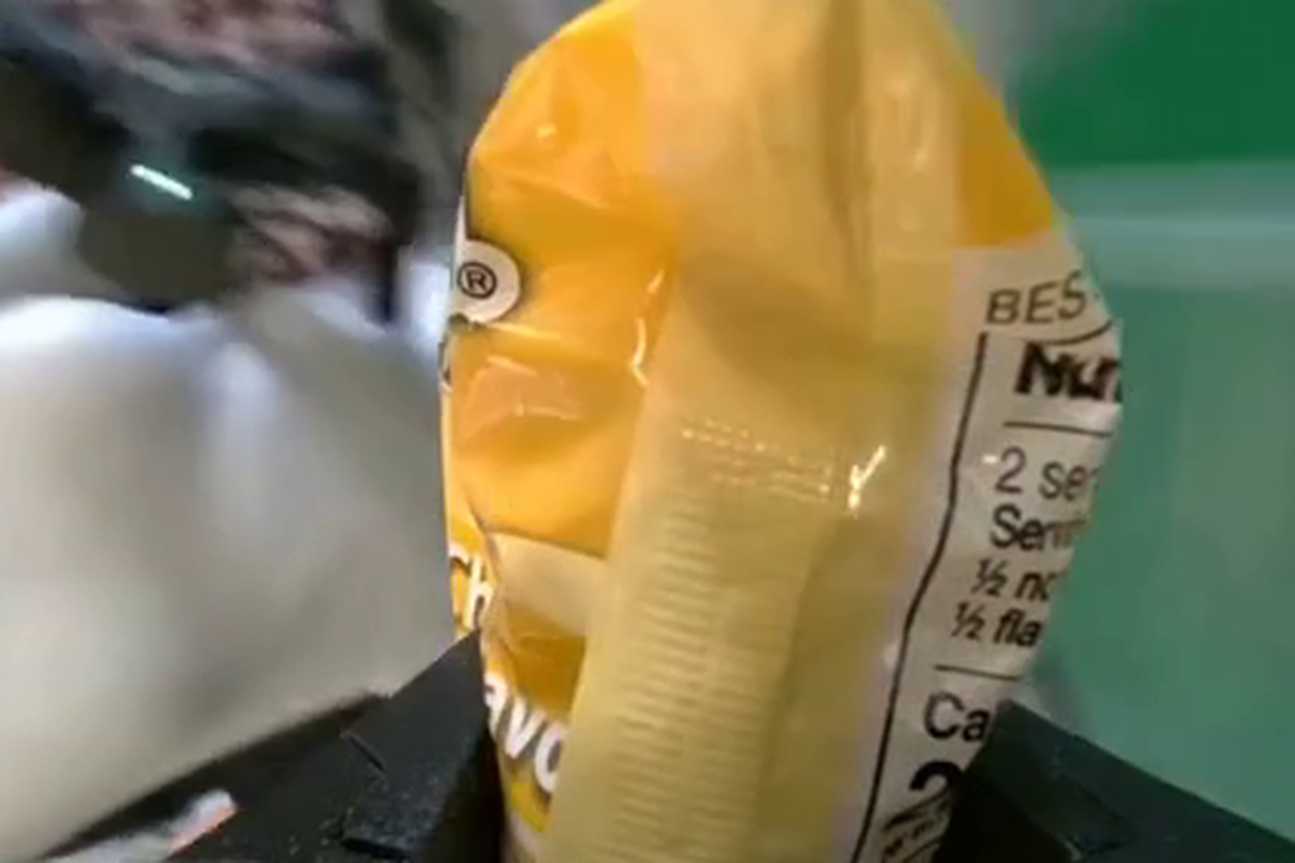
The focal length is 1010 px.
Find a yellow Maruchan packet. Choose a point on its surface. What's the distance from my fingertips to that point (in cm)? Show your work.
Where the fingertips would meet: pixel (702, 674), depth ≈ 10.9 cm
Yellow Maruchan packet: pixel (782, 362), depth ≈ 6.2 cm
Forward = object depth - fingertip depth = 6.2 - 10.9 = -4.7 cm
Right of the fingertips ≈ 0.0 cm
Down from the fingertips ≈ -2.7 cm
Total distance = √(forward² + right² + down²) = √((-4.7)² + 0.0² + (-2.7)²) = 5.4 cm
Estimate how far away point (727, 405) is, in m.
0.06
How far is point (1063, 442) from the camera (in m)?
0.06
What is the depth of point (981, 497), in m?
0.06
